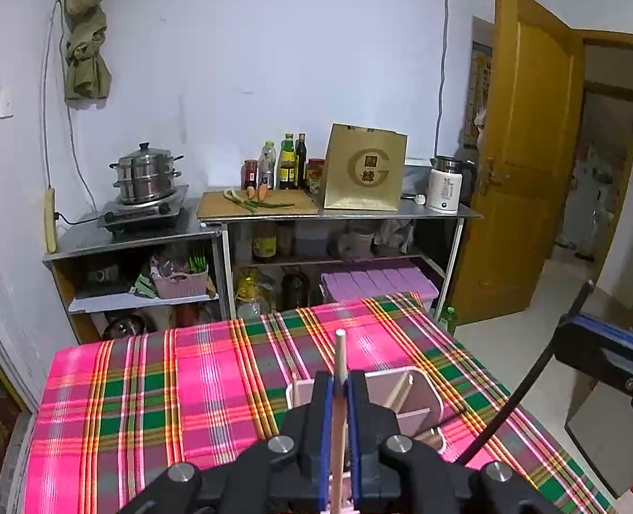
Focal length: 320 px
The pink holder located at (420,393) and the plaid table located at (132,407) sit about 0.406 m from each other.
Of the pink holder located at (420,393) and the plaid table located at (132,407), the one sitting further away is the plaid table.
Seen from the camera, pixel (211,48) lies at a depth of 1.177 m.
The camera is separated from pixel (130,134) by 1.240 m.
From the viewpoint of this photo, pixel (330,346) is 0.548 m away.
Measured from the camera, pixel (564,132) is 1.355 m away.
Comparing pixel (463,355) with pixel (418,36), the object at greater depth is pixel (418,36).
